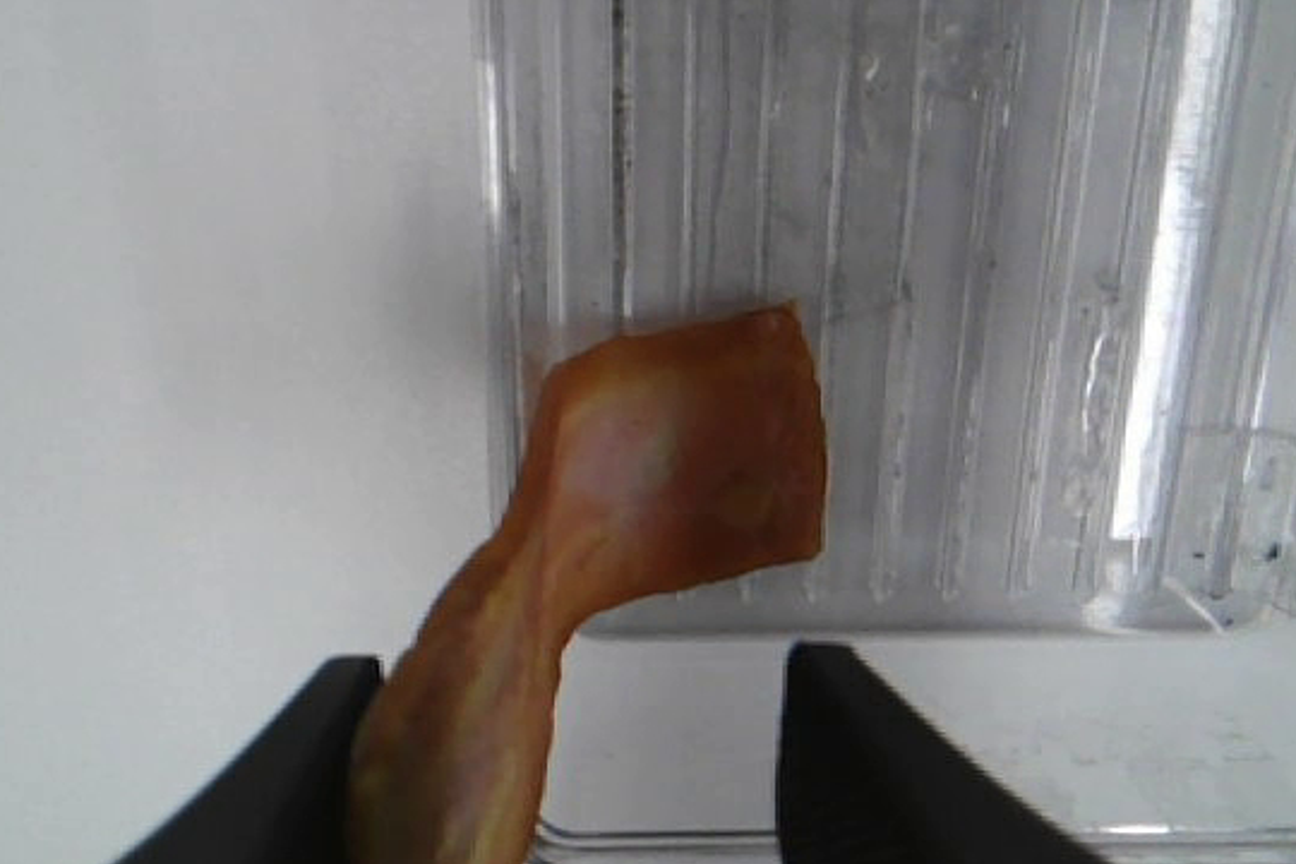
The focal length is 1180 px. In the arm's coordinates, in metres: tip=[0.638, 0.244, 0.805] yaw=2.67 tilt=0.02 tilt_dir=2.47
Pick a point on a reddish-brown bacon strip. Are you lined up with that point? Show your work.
Reddish-brown bacon strip: at (630, 486)
Where the gripper would land: (563, 493)
Gap right in the picture ≈ 0.010 m
Gap up in the picture ≈ -0.003 m
Picture right, in the arm's axes = (cos(yaw), sin(yaw)) = (cos(2.67), sin(2.67)) = (-0.891, 0.454)
Picture up, in the arm's axes = (-sin(yaw), cos(yaw)) = (-0.454, -0.891)
Move = gap right × picture right + gap up × picture up = 0.010 × (-0.891, 0.454) + (-0.003) × (-0.454, -0.891) = (-0.008, 0.007) m
Goal = tip + move = (0.638, 0.244) + (-0.008, 0.007) = (0.630, 0.251) m
Length of the move = √((-0.008)² + 0.007²) = 0.011 m
Lined up (within 0.02 m)? 0.011 < 0.02, so yes
